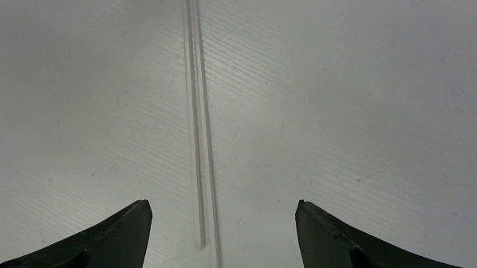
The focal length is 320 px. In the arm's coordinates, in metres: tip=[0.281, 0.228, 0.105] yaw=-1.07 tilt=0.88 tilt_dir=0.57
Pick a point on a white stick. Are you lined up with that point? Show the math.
White stick: at (210, 216)
Where the gripper would land if it went straight down: (235, 193)
Offset right in the picture ≈ -0.020 m
Offset up in the picture ≈ -0.018 m
Picture right, in the arm's axes = (cos(yaw), sin(yaw)) = (cos(-1.07), sin(-1.07)) = (0.480, -0.877)
Picture up, in the arm's axes = (-sin(yaw), cos(yaw)) = (0.877, 0.480)
Move = offset right × picture right + offset up × picture up = -0.020 × (0.480, -0.877) + (-0.018) × (0.877, 0.480) = (-0.025, 0.009) m
New position = tip + move = (0.281, 0.228) + (-0.025, 0.009) = (0.256, 0.237) m
Distance to move = √((-0.025)² + 0.009²) = 0.027 m
Lined up (within 0.02 m)? 0.027 ≥ 0.02, so no
